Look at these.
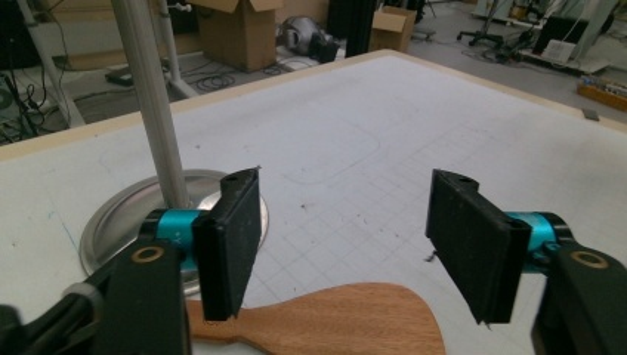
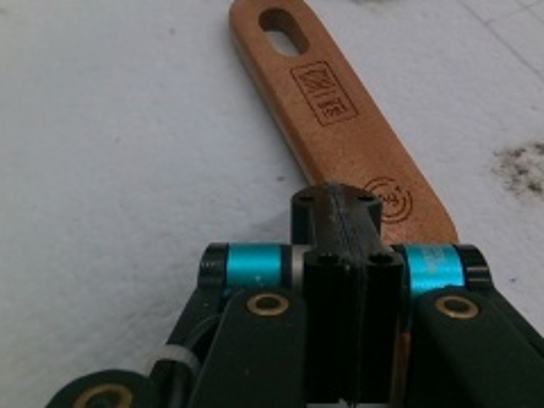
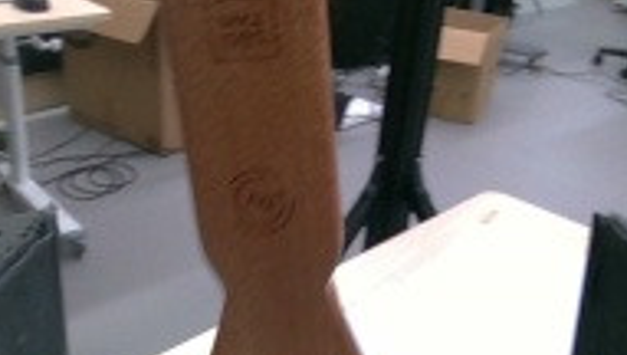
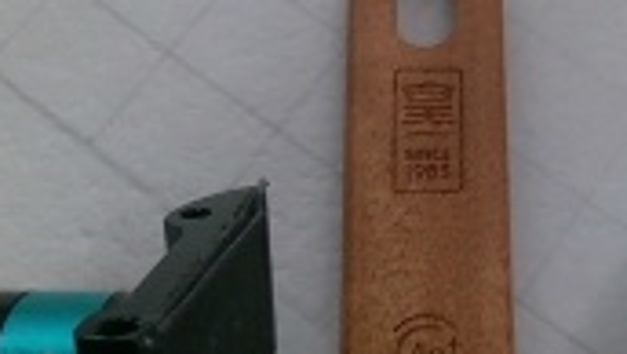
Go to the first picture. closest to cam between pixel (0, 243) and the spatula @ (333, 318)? Checking pixel (0, 243) against the spatula @ (333, 318), the one with less depth is the spatula @ (333, 318).
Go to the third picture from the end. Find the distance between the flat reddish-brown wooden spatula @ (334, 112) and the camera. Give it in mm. The distance from the camera to the flat reddish-brown wooden spatula @ (334, 112) is 128 mm.
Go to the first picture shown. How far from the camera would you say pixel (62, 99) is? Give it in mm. The depth of pixel (62, 99) is 1596 mm.
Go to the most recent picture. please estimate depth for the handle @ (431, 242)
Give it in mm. The estimated depth of the handle @ (431, 242) from the camera is 116 mm.
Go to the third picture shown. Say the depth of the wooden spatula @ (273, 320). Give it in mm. Measured from the camera, the wooden spatula @ (273, 320) is 114 mm away.
